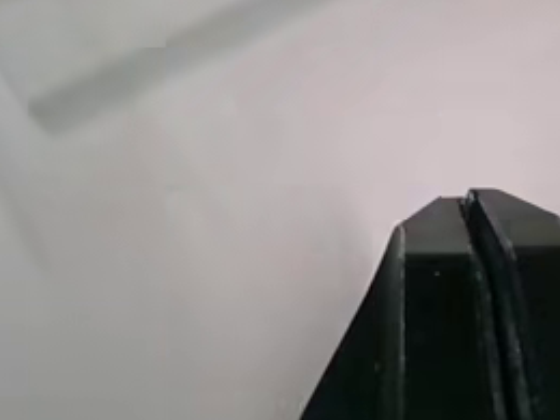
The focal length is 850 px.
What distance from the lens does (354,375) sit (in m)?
0.066

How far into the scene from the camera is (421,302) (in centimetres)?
6.9

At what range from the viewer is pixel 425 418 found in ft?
0.198

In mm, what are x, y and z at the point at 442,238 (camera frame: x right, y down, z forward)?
(15, 3, 78)

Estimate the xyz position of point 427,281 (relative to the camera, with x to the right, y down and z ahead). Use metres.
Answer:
(0.012, 0.006, 0.071)

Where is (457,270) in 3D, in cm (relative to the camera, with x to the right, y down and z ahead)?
(1.5, 0.5, 7.2)

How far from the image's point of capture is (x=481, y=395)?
0.202 ft

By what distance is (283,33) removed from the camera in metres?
0.155

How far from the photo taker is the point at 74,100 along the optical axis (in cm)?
15.2

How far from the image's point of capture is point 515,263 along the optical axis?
7.1cm

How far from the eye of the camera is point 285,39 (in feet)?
0.508

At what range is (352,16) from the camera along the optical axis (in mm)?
157
